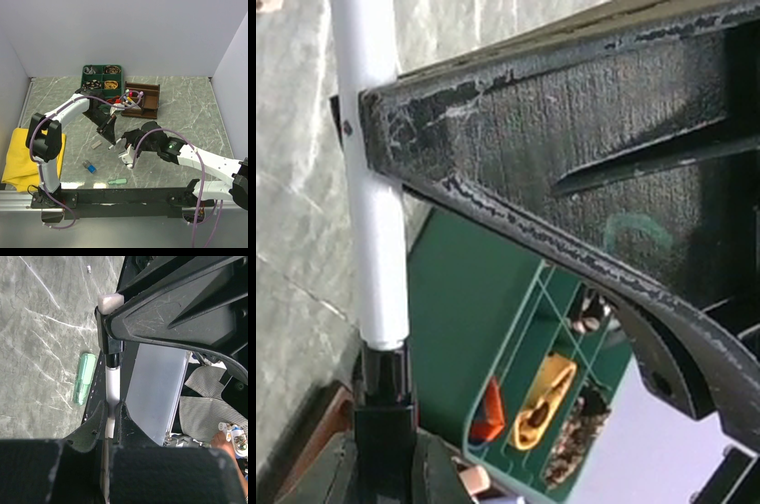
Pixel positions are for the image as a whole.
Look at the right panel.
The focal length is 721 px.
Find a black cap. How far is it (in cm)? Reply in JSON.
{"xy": [384, 410], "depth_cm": 13.4}
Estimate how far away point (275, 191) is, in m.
0.321
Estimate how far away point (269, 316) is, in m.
0.348
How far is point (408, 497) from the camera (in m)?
0.139
